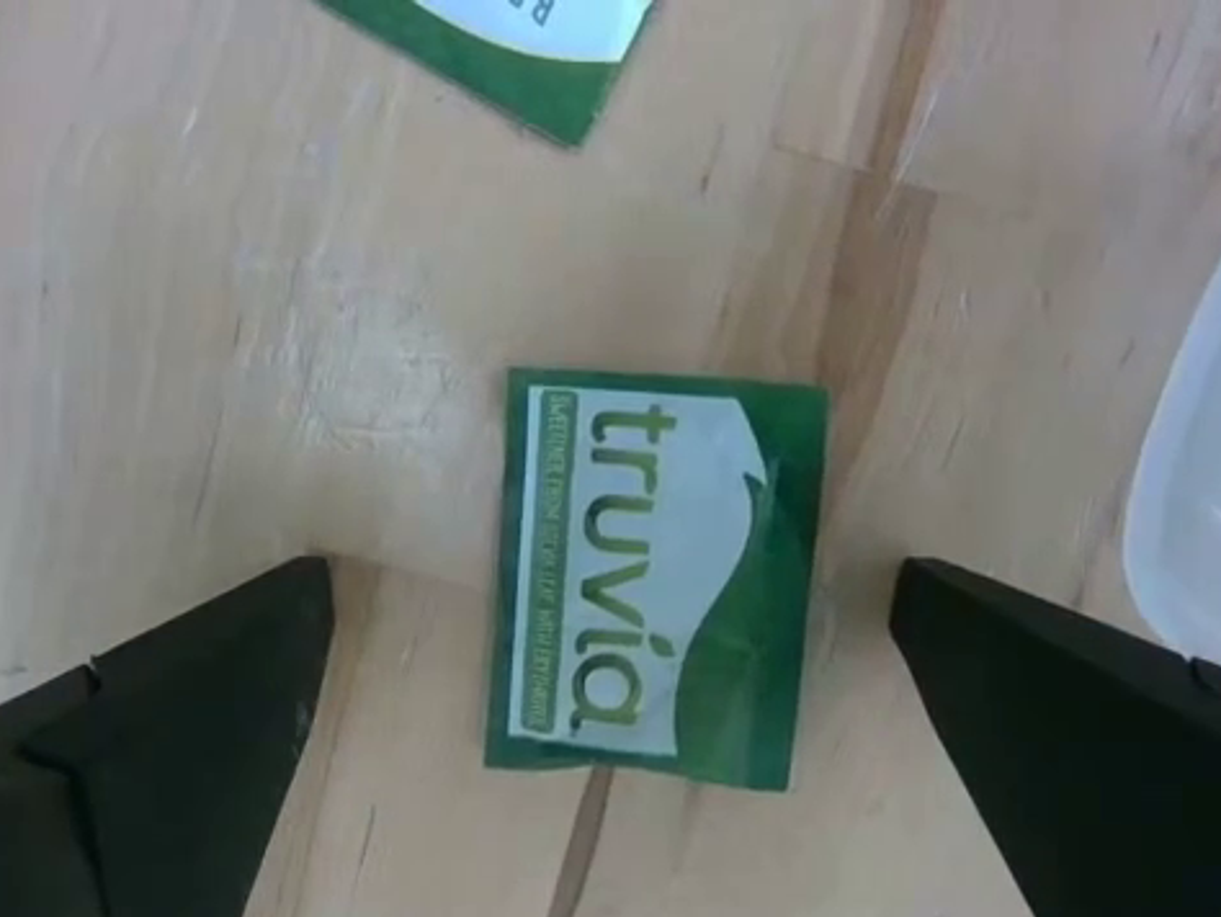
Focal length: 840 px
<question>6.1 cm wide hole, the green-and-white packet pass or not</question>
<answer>Yes</answer>
